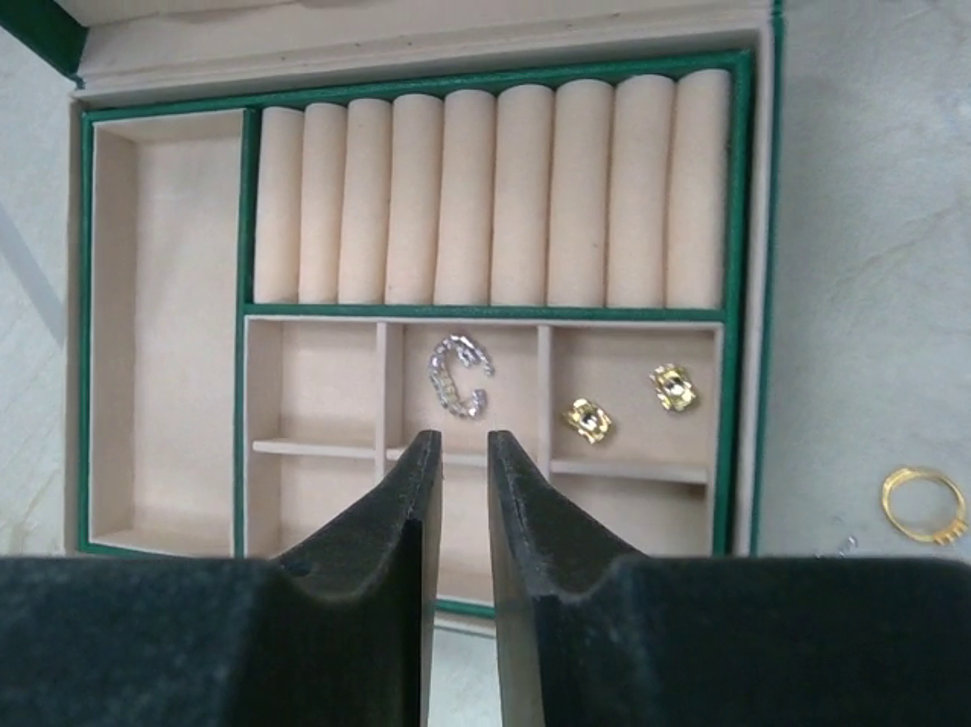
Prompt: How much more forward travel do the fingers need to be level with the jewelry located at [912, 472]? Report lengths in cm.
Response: 2.3 centimeters

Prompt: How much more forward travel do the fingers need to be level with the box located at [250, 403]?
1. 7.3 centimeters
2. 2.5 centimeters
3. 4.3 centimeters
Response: 3

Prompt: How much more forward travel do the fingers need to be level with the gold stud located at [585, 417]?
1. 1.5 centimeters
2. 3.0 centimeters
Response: 2

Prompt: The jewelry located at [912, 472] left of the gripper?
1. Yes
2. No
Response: 2

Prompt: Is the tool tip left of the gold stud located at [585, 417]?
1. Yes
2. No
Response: 1

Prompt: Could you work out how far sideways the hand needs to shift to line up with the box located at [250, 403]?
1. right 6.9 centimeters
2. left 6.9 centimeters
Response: 2

